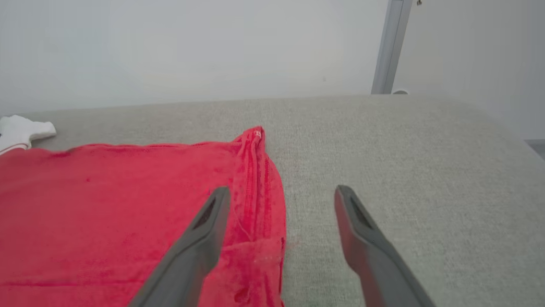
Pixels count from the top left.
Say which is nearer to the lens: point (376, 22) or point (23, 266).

point (23, 266)

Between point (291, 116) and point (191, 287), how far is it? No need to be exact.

about 27 cm

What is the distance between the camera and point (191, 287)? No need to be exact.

about 7 cm

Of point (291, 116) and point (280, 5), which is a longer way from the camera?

point (280, 5)

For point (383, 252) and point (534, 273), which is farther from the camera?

point (534, 273)

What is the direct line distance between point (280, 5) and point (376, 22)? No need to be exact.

about 18 cm

